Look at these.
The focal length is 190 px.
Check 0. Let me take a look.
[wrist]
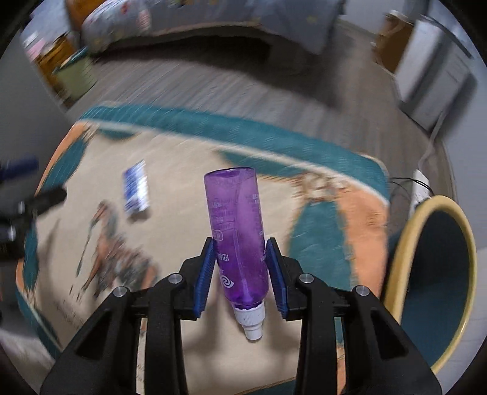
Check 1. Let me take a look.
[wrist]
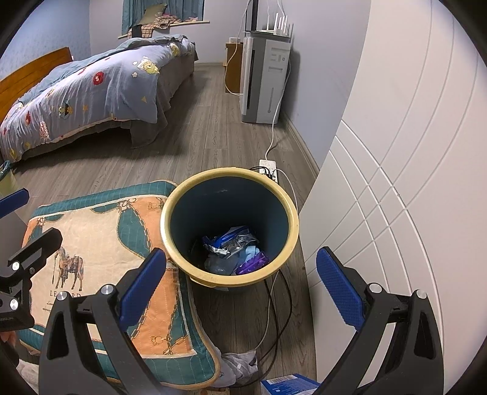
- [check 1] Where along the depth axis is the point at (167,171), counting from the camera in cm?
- around 79.7 centimeters
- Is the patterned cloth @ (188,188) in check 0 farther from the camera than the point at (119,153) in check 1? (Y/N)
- N
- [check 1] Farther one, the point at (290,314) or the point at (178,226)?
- the point at (290,314)
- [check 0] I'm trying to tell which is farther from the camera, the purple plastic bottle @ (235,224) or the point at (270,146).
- the point at (270,146)
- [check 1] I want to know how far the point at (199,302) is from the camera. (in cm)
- around 45.7 centimeters
